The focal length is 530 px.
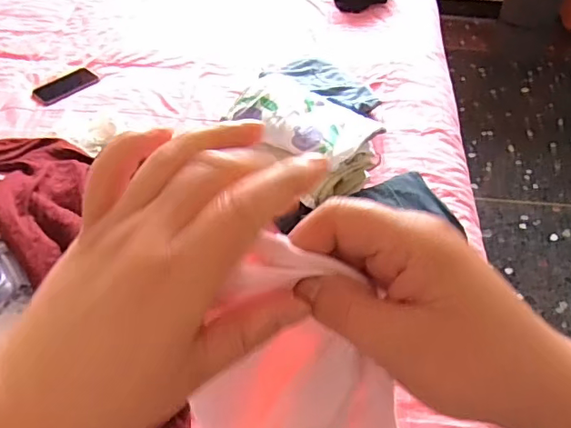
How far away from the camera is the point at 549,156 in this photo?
1.790 metres

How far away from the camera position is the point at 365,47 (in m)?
1.287

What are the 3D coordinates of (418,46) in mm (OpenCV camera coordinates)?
(326, -410, 1290)

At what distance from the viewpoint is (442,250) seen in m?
0.196

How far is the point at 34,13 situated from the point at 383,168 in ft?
3.365

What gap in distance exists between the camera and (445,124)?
1.144 metres

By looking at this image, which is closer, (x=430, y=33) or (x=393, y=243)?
(x=393, y=243)

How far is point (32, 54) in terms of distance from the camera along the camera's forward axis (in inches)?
50.41

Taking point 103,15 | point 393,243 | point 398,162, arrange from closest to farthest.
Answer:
point 393,243 → point 398,162 → point 103,15

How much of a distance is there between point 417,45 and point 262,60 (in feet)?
1.259

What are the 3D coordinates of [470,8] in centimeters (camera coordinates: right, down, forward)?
(76.9, -85.5, 218.6)

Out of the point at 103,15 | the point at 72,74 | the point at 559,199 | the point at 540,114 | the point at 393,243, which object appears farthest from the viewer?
the point at 540,114

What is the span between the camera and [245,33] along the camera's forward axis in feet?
4.397

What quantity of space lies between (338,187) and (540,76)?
150.8 centimetres

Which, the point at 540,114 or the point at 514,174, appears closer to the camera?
the point at 514,174

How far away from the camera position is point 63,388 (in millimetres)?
183

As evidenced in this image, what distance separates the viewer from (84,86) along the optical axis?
1215 millimetres

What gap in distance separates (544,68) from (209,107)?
5.012 feet

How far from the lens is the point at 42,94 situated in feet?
3.918

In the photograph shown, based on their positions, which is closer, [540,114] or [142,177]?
[142,177]

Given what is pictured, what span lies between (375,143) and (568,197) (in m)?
0.926

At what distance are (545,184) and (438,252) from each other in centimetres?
171.9

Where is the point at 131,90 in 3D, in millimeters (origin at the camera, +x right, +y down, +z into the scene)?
(-348, -279, 1190)
